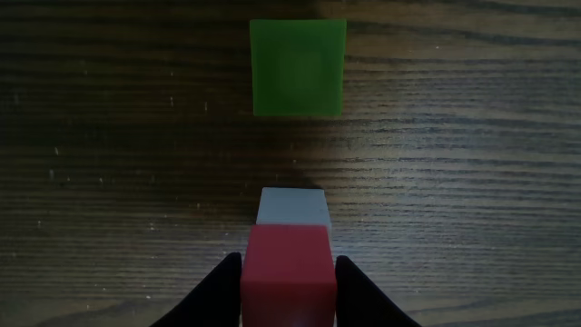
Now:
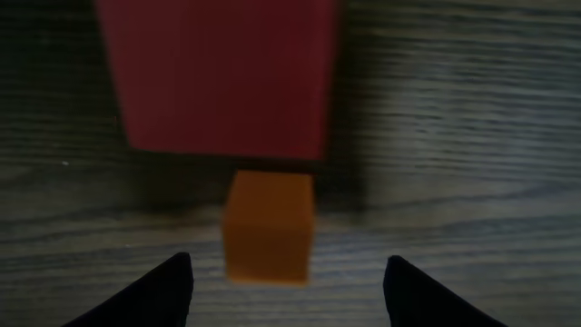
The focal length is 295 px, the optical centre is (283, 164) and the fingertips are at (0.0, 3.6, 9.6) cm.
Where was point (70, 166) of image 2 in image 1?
[151, 299]
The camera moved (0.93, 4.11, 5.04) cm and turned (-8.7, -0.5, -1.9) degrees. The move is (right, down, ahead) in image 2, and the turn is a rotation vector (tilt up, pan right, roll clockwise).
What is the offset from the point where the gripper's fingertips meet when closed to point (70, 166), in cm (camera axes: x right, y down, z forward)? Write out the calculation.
Match in image 1: (151, 299)
Lens distortion: small
With the camera's turn undone = (151, 299) rotated by (8.7, 0.5, 1.9) degrees = (158, 244)
Shift in x = 158 - 70 = 88 px
Pixels from centre = 158 - 283 = -125 px
Depth = (focal length * move right - pixels from centre * move ahead) / shift = (295 * 0.93 - (-125) * 5.04) / 88 = (274.35 - (-630)) / 88 = 904.35 / 88 = 10.3 cm
Right of the camera = (x - centre x) * depth / focal length = (70 - 283) * 10.3 / 295 = -7.4 cm
Down from the camera = (y - centre y) * depth / focal length = (166 - 164) * 10.3 / 295 = 0.1 cm
Offset = (right, down, depth) - fingertips = (-7.4, 0.1, 10.3) - (0.0, 3.6, 9.6) = (-7.4, -3.5, 0.7) cm
Between the fingers? no
